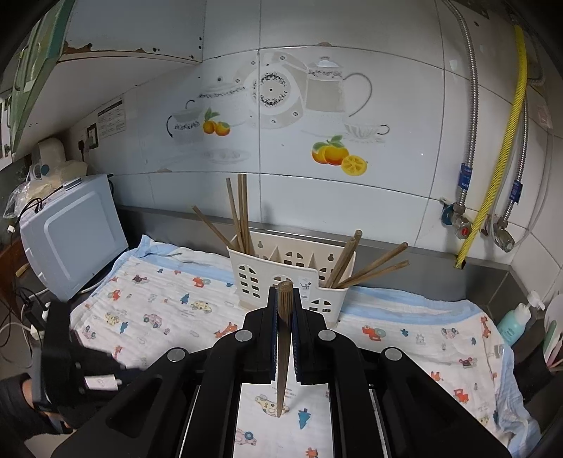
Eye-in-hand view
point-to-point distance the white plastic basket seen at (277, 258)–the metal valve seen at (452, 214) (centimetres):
34.2
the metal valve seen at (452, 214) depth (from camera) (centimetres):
30.9
